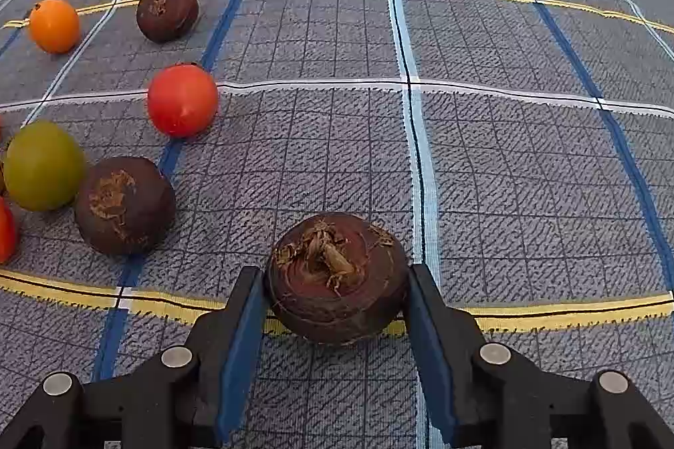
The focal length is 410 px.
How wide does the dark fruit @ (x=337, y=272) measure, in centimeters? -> 3.8
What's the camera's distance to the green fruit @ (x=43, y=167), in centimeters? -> 13.1
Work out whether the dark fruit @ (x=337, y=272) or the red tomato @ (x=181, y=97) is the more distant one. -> red tomato
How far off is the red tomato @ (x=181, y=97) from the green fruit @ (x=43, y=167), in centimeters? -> 6.4
